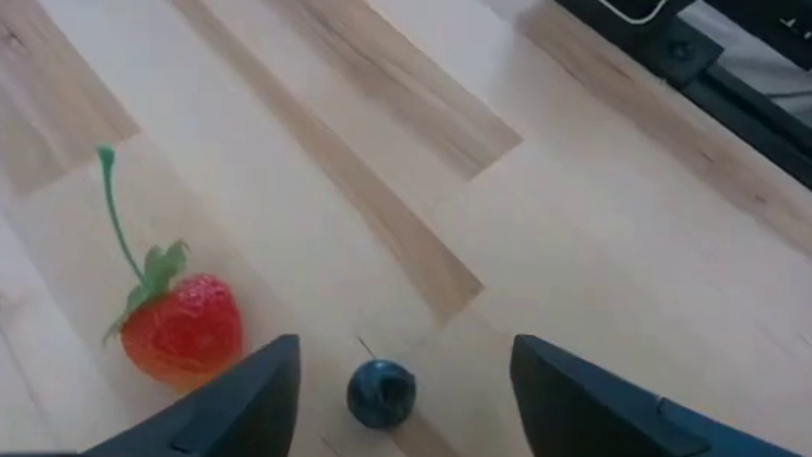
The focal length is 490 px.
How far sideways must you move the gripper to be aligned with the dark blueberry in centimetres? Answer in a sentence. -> Measured left/right from the fingertips, the dark blueberry sits 0.8 cm to the left.
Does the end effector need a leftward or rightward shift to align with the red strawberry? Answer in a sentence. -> With respect to the fingers, the red strawberry is located on the left.
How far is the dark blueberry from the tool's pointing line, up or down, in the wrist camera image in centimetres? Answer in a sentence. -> The gripper's vertical error to the dark blueberry, expressed in its own frame, is 0.6 cm down.
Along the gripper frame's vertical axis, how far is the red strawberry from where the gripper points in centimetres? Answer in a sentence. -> Aligning the fingers with the red strawberry, as seen in the wrist camera, takes a vertical move of 0.9 cm up.
